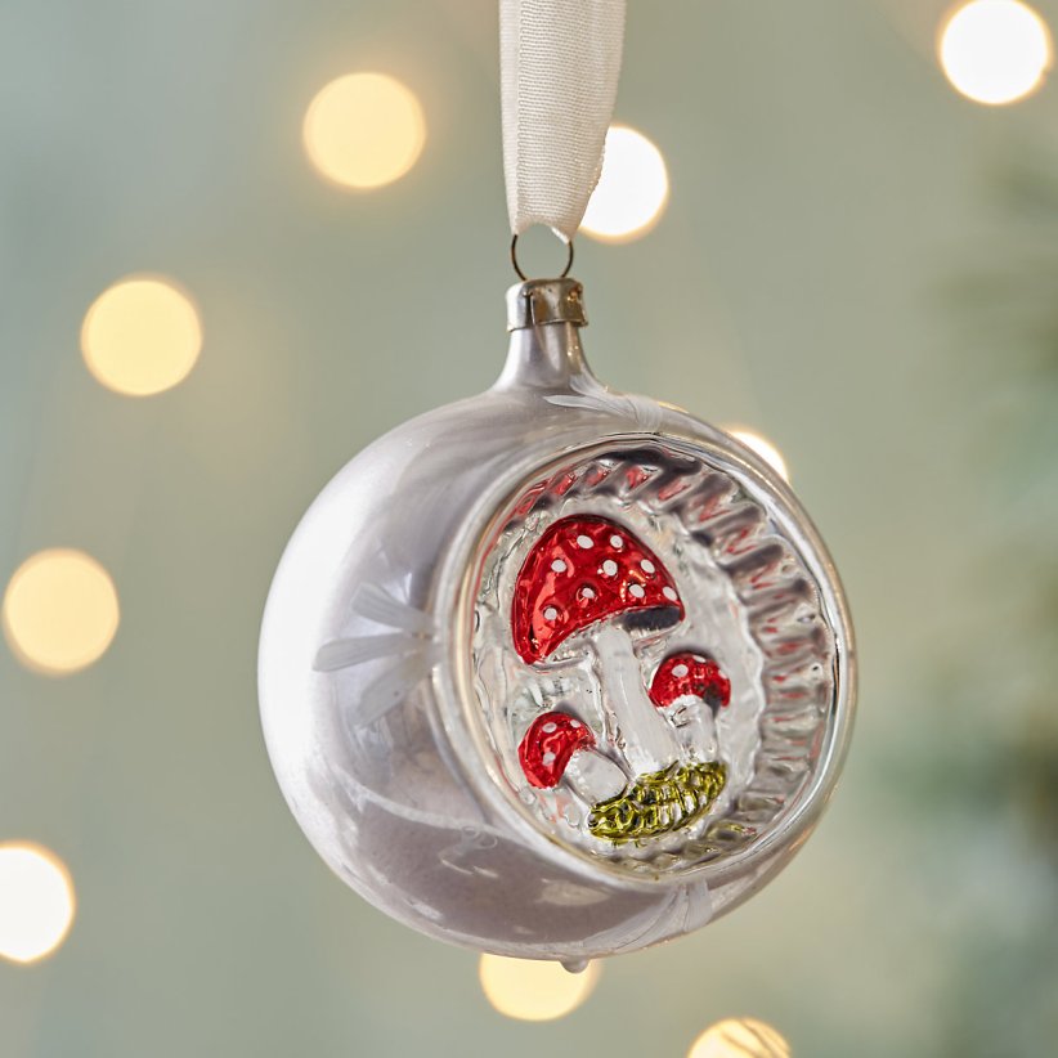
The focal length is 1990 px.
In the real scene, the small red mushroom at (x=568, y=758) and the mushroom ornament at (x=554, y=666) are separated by 13 millimeters, point to point.
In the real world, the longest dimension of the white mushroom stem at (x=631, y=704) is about 21 millimeters.
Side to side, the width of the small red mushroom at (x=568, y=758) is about 10 millimeters.
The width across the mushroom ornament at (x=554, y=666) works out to 75 millimeters.
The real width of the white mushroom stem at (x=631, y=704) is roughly 6 millimeters.
